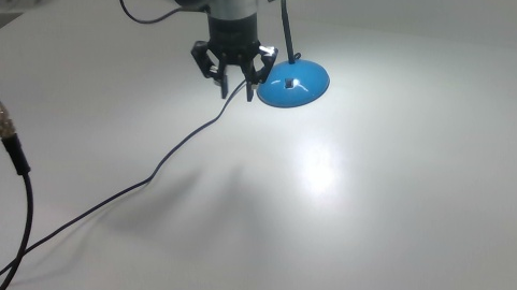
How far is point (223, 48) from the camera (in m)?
1.02
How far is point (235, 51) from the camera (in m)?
1.02
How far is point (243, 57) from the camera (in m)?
1.02
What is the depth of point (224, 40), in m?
0.98
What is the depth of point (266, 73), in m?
1.04
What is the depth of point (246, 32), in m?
0.98
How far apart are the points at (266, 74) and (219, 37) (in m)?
0.11
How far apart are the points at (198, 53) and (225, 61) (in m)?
0.04
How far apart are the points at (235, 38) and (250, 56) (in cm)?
5.7
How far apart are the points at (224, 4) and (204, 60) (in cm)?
14.5
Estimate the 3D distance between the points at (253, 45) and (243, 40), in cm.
3.0
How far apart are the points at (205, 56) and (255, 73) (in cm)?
8.4
